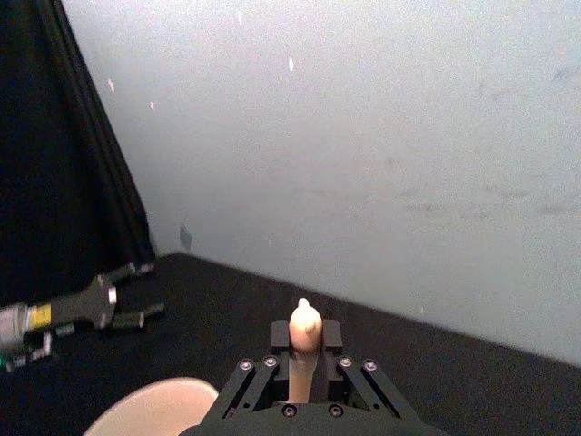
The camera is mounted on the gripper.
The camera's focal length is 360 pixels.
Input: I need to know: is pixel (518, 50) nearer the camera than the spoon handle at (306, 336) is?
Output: nope
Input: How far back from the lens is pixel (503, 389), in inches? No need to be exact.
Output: That's 14 inches.
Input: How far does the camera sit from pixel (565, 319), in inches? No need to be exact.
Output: Somewhere near 14 inches.
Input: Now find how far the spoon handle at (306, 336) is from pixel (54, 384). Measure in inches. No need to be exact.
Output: Close to 21 inches.
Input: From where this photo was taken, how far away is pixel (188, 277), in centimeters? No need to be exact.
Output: The depth is 78 centimeters.
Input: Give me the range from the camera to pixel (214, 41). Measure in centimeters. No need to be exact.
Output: Estimated at 57 centimeters.
